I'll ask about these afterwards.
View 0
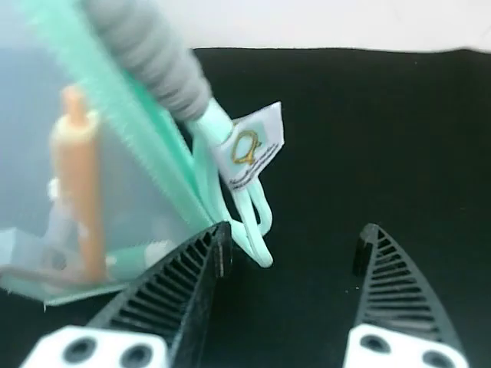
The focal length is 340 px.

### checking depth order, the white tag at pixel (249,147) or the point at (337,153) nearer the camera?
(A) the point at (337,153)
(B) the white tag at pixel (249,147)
B

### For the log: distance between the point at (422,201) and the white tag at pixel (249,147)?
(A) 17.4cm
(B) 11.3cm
A

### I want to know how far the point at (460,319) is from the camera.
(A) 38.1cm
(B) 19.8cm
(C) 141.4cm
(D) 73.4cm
B

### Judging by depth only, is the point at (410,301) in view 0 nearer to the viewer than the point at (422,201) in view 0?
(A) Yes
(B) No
A

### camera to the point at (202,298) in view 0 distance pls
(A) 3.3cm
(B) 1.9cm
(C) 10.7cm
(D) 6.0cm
C

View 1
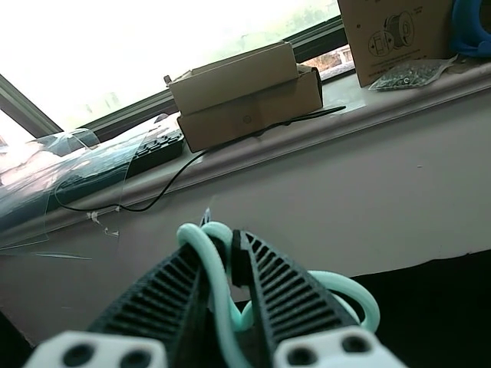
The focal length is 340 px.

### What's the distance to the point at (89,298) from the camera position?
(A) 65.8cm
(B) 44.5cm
A

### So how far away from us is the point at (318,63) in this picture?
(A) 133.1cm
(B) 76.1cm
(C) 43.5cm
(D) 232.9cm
B

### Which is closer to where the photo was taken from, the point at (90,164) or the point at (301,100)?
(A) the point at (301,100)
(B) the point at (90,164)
A

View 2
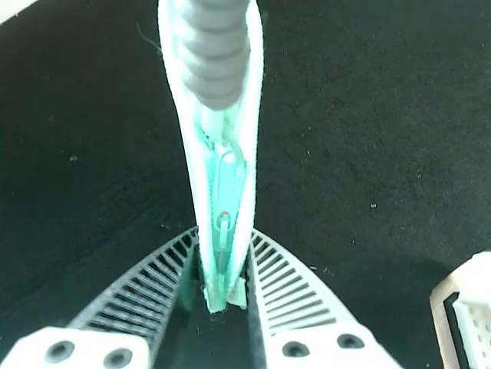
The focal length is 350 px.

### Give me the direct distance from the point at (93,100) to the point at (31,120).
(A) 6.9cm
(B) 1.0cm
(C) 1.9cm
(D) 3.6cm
A

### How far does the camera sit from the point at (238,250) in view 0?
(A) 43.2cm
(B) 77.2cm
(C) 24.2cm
C

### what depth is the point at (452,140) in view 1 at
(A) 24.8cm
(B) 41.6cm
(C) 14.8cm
B

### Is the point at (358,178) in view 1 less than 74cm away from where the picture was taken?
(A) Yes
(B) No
A

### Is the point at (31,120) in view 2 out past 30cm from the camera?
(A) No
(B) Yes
B

